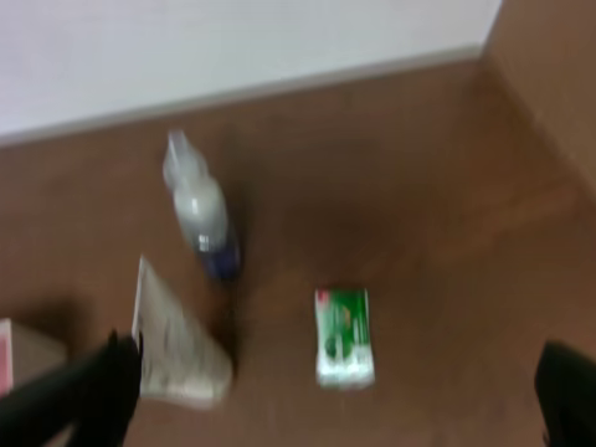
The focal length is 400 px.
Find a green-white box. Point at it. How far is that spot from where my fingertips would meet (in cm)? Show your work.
Where the fingertips would meet: pixel (335, 369), depth ≈ 9.5 cm
Green-white box: pixel (345, 335), depth ≈ 40.7 cm
Ahead = object depth − fingertip depth = 40.7 − 9.5 = 31.2 cm
Right of the fingertips ≈ 0.9 cm
Down from the fingertips ≈ 8.0 cm
Distance = √(ahead² + right² + down²) = √(31.2² + 0.9² + 8.0²) = 32.2 cm
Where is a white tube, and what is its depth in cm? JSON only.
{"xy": [179, 342], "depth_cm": 27.4}
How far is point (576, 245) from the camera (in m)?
0.513
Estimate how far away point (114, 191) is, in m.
0.510
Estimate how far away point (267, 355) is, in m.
0.420
